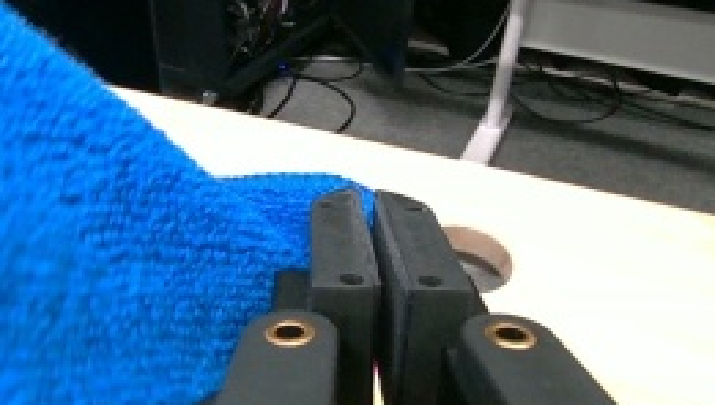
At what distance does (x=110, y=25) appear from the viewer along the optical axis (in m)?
1.429

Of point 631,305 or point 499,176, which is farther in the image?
point 499,176

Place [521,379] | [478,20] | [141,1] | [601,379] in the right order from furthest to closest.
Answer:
[478,20] > [141,1] > [601,379] > [521,379]

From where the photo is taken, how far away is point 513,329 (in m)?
0.073

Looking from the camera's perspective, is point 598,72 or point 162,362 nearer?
point 162,362

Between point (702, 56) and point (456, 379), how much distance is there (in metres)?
1.523

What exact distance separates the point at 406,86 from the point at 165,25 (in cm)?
72.6

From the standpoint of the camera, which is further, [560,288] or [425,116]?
[425,116]

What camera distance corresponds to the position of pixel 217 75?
1.517 metres

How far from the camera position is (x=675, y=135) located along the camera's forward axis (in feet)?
5.463

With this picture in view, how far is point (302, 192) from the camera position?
0.131m

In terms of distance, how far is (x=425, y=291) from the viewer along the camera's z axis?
7.7 cm

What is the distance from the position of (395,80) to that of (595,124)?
0.592 metres

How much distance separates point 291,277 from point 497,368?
37 mm

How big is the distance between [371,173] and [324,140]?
45 millimetres

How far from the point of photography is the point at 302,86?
178.6 cm

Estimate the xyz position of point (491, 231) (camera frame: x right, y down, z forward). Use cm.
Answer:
(6.9, 1.5, 31.3)

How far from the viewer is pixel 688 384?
24.3 cm

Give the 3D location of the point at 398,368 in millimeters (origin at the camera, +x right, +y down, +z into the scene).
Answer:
(5, 22, 80)

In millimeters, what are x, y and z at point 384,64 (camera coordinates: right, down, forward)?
(69, -361, 1576)

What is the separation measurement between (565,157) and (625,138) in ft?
0.711

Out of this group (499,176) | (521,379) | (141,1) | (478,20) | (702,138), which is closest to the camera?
(521,379)

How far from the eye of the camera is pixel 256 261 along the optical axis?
10.0 cm
